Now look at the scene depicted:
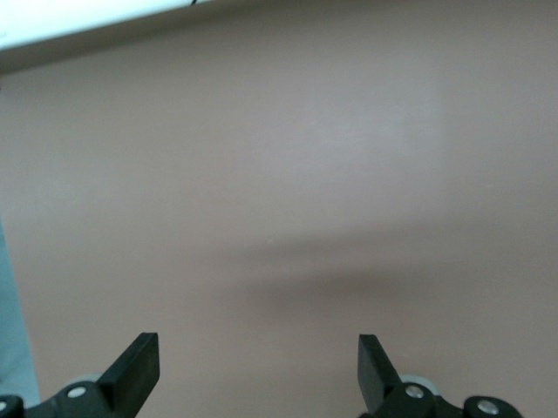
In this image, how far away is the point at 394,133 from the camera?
1.618ft

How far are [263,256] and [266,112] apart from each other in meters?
0.226

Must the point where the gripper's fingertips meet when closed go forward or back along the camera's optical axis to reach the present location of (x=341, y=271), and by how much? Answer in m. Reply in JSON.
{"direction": "forward", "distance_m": 0.363}

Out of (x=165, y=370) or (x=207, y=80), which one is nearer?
(x=207, y=80)

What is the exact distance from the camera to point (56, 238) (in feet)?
1.990

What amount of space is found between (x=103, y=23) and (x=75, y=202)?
303 millimetres

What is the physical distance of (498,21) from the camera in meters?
0.456

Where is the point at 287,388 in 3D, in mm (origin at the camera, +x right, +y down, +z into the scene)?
(9, 295, 562)

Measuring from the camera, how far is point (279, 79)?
512 mm

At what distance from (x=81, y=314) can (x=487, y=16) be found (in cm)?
80.8

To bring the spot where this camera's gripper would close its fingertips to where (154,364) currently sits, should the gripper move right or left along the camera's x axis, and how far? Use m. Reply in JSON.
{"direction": "left", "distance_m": 0.045}

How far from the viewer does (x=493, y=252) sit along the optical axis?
0.488 m

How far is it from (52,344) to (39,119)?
415 mm

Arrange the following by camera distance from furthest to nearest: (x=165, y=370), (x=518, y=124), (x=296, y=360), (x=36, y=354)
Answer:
(x=36, y=354)
(x=165, y=370)
(x=296, y=360)
(x=518, y=124)

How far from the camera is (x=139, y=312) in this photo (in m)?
0.594

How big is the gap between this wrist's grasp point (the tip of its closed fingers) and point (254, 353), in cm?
43.8

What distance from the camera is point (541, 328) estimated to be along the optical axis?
0.488 meters

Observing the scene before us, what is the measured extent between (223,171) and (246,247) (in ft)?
0.418

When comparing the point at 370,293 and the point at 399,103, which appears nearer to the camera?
the point at 399,103

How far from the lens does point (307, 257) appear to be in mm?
533

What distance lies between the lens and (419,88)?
0.481m

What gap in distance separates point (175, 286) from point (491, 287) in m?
0.497

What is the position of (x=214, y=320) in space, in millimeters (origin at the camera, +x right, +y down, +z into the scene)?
(-113, 183, 571)

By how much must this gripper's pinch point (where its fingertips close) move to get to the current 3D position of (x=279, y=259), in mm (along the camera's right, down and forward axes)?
(7, 12, 377)

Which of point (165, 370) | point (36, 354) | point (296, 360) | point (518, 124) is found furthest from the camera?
point (36, 354)

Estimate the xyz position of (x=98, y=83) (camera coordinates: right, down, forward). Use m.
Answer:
(-0.308, -0.218, 0.561)

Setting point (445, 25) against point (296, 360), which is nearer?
point (445, 25)
